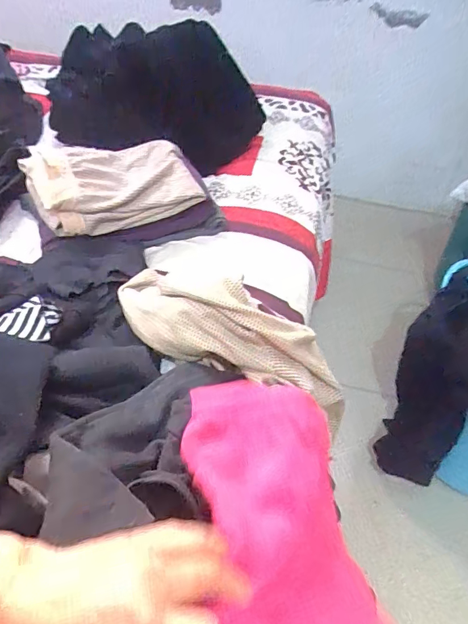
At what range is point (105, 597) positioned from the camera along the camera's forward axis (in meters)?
0.253

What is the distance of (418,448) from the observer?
964 mm

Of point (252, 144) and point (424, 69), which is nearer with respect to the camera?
point (252, 144)

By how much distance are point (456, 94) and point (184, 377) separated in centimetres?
158.2

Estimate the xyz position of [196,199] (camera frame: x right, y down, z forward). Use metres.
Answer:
(-0.070, -0.209, 0.819)

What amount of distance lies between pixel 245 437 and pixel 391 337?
3.364ft

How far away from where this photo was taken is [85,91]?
3.313 feet

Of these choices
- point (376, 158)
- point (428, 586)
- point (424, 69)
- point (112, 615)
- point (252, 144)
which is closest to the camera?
point (112, 615)

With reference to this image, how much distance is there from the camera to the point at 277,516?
15.84 inches

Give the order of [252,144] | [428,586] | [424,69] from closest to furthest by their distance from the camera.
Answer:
[428,586] → [252,144] → [424,69]

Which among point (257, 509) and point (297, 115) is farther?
point (297, 115)

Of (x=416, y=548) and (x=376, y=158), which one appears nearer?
(x=416, y=548)

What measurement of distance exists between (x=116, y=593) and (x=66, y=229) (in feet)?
2.011

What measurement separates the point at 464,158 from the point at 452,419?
4.008 feet

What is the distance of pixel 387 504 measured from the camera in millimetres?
965

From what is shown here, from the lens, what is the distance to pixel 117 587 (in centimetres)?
25.8

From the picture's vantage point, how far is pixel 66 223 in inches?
29.07

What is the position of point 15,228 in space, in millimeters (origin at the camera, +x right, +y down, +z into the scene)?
(-405, -154, 820)

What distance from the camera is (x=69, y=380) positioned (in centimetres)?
48.9

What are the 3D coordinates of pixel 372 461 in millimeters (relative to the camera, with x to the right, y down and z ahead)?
(320, 344, 1022)

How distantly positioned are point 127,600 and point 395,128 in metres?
1.775

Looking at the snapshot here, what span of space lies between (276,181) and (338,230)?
0.569 metres

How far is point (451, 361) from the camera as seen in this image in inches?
36.50
